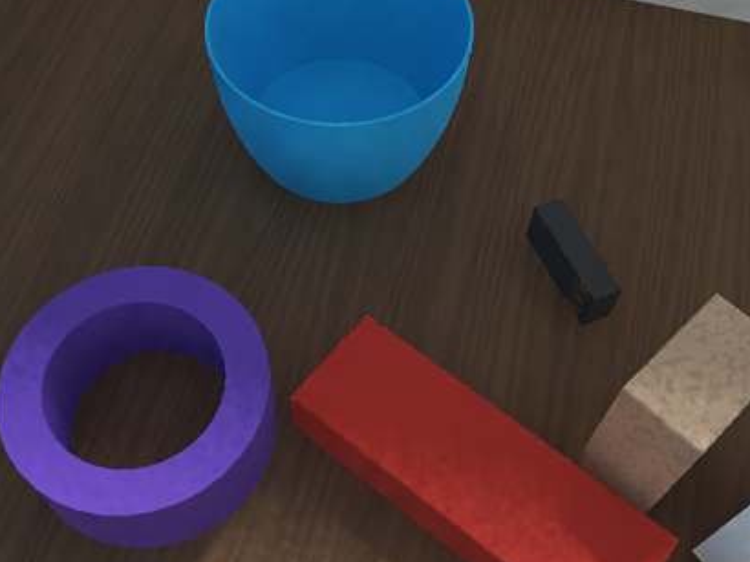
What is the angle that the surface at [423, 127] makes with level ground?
85 deg
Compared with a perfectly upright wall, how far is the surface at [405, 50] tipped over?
17 deg
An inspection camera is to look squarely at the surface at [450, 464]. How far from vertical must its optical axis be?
0 deg
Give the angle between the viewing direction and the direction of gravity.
31 deg
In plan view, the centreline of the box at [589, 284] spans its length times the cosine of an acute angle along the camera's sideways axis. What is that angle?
66 deg
